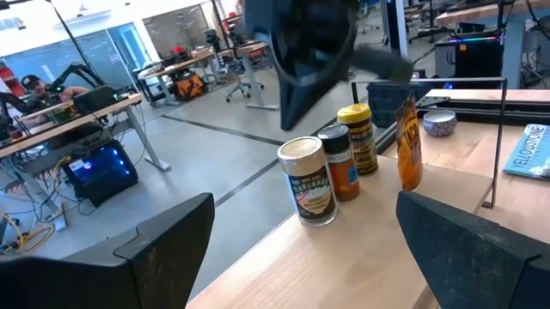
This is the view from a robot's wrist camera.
Would it be wrong to say the orange packet located at <409, 149> is in the left half of the picture?
yes
After a vertical flip (top swapped with bottom), which half of the image would the orange packet located at <409, 149> be in, right or left?
right
